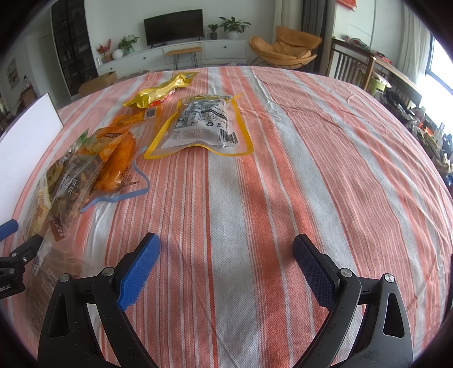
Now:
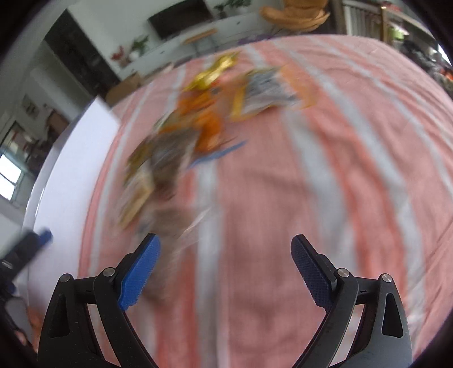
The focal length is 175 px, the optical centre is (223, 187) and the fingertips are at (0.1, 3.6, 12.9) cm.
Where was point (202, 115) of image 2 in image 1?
[113, 143]
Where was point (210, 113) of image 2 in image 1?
[122, 142]
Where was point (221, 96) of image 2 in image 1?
[152, 121]
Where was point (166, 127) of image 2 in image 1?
[83, 147]
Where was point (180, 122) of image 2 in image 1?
[93, 146]
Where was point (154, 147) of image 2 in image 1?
[64, 170]
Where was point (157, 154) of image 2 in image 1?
[62, 180]
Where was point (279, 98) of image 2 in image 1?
[212, 135]
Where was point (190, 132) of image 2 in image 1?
[95, 162]
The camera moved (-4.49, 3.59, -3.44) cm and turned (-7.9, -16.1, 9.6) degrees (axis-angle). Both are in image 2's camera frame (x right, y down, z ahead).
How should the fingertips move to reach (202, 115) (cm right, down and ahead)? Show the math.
Same point in image 1: (113, 143)
Lens distortion: too large to triangulate
Depth by eye ≈ 19.1 cm
Right of the camera ≈ -2.5 cm
Down from the camera ≈ -8.3 cm
From the fingertips = (right, down, depth) - fingertips = (-2.5, -8.3, 19.1) - (0.1, 3.6, 12.9) = (-2.6, -11.9, 6.2) cm
Would closing now pinch that exact spot? no
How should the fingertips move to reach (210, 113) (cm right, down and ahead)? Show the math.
Same point in image 1: (122, 142)
Lens distortion: too large to triangulate
Depth by eye ≈ 20.0 cm
Right of the camera ≈ -1.6 cm
Down from the camera ≈ -9.0 cm
From the fingertips = (right, down, depth) - fingertips = (-1.6, -9.0, 20.0) - (0.1, 3.6, 12.9) = (-1.7, -12.6, 7.1) cm
Would closing now pinch that exact spot? no
